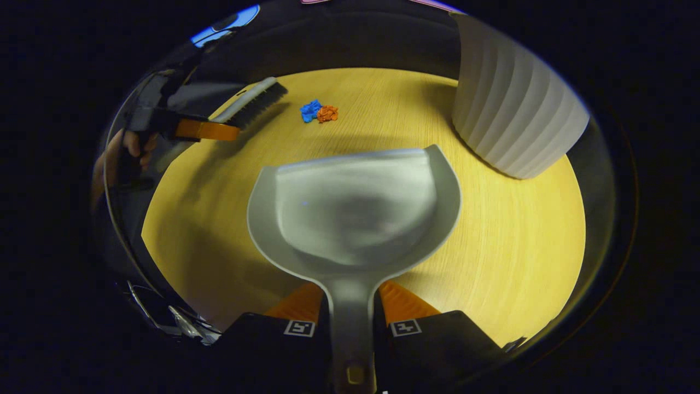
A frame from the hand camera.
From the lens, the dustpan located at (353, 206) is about 17 cm away.
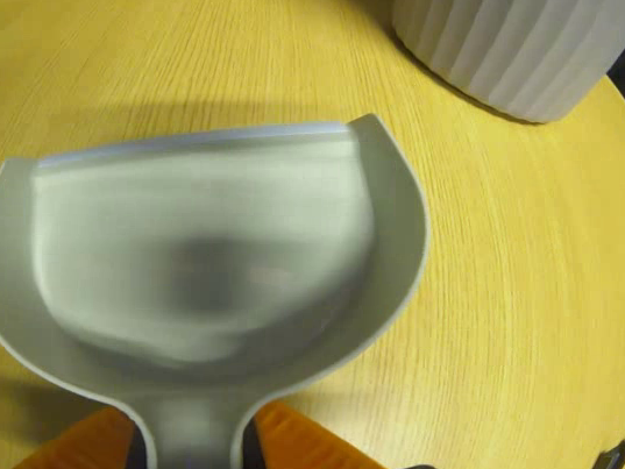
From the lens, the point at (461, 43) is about 20 cm away.
